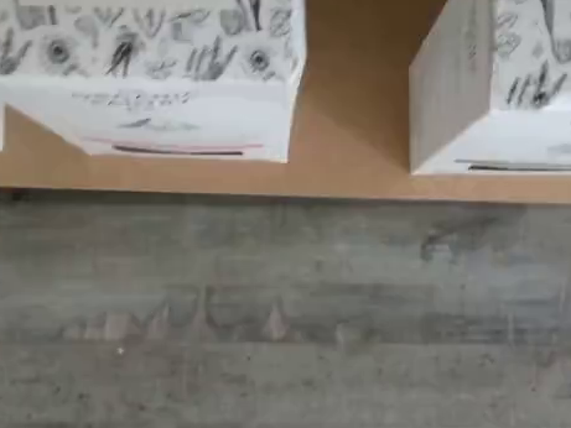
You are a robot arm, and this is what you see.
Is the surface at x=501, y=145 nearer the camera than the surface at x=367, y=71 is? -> Yes.
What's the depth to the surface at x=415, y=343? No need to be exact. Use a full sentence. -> The camera sees the surface at x=415, y=343 at a depth of 51 cm.
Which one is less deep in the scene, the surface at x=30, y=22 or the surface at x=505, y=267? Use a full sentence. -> Out of the surface at x=30, y=22 and the surface at x=505, y=267, closest to the camera is the surface at x=30, y=22.
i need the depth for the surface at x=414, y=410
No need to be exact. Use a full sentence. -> The z-distance from the camera to the surface at x=414, y=410 is 50 cm.
